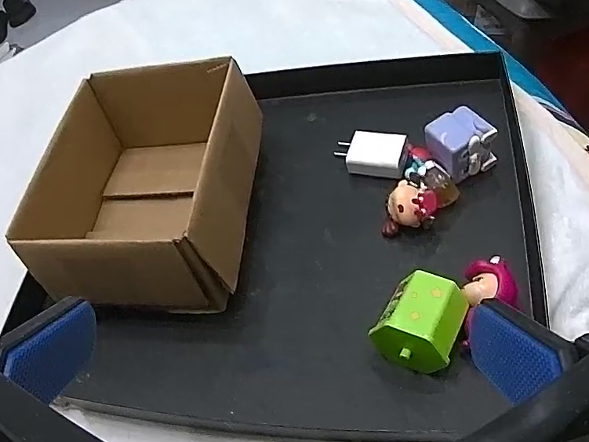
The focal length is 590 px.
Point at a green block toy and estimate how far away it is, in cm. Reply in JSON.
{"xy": [423, 317], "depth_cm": 34.1}
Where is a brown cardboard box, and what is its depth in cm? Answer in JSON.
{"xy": [131, 211], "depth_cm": 51.5}
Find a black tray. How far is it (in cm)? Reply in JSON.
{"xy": [288, 360], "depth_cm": 39.4}
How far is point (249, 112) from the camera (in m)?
0.488
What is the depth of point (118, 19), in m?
0.818
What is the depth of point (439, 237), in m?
0.432
